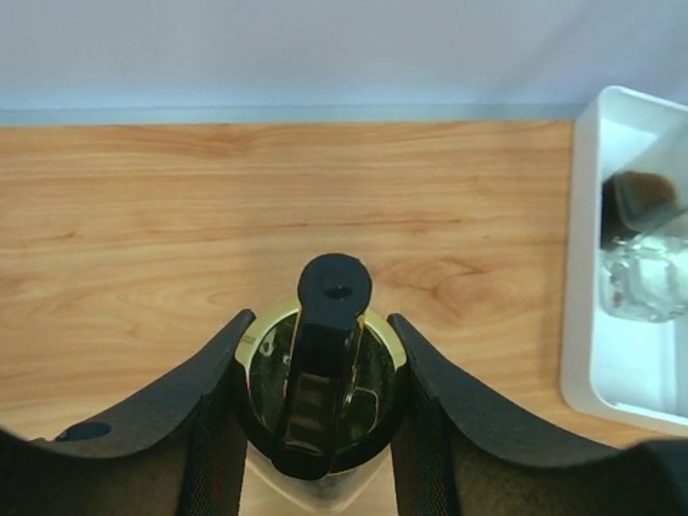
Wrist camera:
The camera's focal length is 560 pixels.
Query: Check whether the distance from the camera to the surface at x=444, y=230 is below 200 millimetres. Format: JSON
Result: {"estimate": false}
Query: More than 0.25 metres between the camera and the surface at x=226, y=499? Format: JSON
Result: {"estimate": false}
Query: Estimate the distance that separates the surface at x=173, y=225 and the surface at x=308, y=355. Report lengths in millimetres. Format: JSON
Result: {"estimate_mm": 333}
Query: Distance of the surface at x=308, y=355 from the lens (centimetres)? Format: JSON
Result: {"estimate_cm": 10.3}
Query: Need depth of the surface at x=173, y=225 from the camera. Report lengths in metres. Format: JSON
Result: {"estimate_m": 0.411}
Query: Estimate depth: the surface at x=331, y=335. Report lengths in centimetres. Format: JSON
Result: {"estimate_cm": 10.1}
